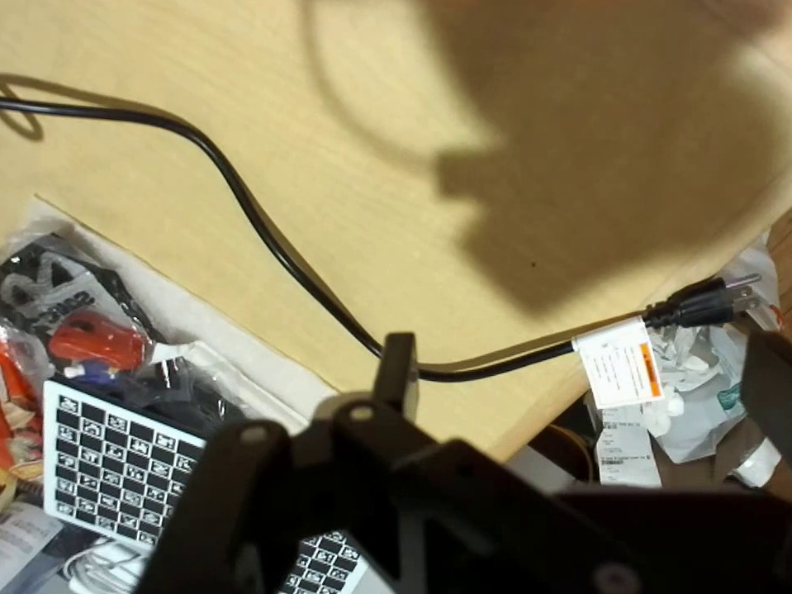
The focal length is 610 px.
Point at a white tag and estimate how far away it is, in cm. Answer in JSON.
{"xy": [616, 351], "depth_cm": 39.6}
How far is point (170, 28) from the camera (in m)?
0.371
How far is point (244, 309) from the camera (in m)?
0.469
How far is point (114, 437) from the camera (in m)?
0.514
